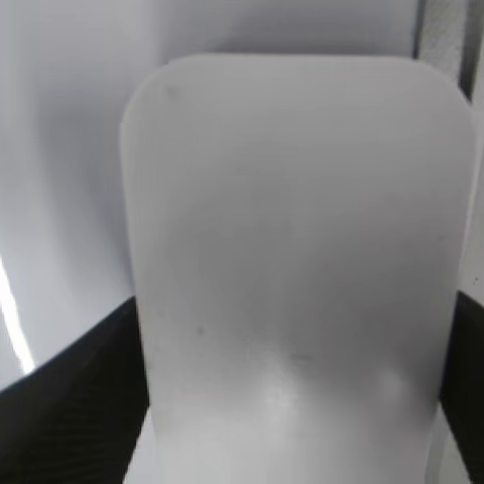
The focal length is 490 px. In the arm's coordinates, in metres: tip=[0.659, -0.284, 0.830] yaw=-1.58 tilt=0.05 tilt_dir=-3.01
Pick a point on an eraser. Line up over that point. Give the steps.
Eraser: at (297, 262)
Going straight down, the gripper lands at: (295, 327)
Offset right in the picture ≈ 0.001 m
Offset up in the picture ≈ 0.028 m
Picture right, in the arm's axes = (cos(yaw), sin(yaw)) = (cos(-1.58), sin(-1.58)) = (-0.009, -1.000)
Picture up, in the arm's axes = (-sin(yaw), cos(yaw)) = (1.000, -0.009)
Move = offset right × picture right + offset up × picture up = 0.001 × (-0.009, -1.000) + 0.028 × (1.000, -0.009) = (0.028, -0.001) m
Target = tip + move = (0.659, -0.284) + (0.028, -0.001) = (0.687, -0.285) m
Distance to move = √(0.028² + (-0.001)²) = 0.028 m
Lined up before the move (within 0.02 m)? 0.028 ≥ 0.02, so no
